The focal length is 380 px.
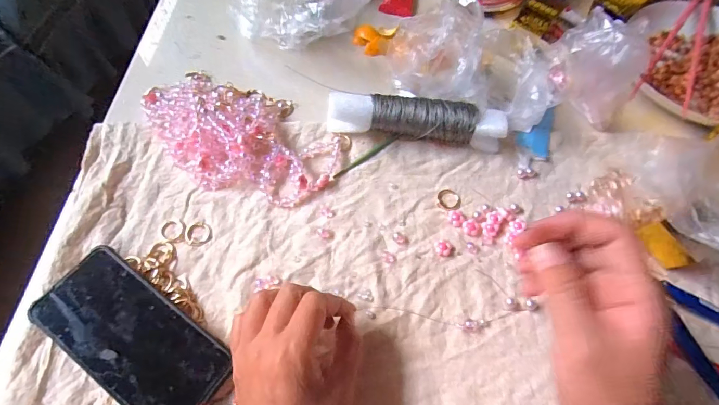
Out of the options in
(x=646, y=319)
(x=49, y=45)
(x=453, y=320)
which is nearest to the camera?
(x=646, y=319)

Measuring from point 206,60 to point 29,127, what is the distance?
596 millimetres

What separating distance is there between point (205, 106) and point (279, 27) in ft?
0.386

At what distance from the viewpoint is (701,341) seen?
0.324 m

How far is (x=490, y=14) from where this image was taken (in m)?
0.516

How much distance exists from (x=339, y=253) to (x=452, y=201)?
4.85 inches

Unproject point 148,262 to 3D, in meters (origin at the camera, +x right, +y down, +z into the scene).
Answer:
(-0.188, 0.054, 0.344)

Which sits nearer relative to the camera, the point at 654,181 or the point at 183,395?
the point at 183,395

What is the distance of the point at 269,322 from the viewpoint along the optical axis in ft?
0.870

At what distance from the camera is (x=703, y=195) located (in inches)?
14.02

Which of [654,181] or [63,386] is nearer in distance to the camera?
[63,386]

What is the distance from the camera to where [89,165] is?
387 mm

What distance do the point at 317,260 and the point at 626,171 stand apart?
325 millimetres

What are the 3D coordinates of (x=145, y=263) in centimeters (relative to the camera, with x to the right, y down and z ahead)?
(-19.1, 5.4, 34.3)

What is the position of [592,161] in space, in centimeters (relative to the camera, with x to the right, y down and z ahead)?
(24.5, -4.4, 40.5)

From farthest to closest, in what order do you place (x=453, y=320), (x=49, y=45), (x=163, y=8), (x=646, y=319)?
(x=49, y=45), (x=163, y=8), (x=453, y=320), (x=646, y=319)

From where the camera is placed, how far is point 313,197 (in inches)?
15.05

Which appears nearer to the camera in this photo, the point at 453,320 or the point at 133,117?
the point at 453,320

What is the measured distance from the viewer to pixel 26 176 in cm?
81.0

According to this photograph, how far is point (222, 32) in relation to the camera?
0.499 m

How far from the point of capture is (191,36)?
1.613ft

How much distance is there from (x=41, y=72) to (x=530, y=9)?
0.957m

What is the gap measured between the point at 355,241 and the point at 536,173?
0.198 meters
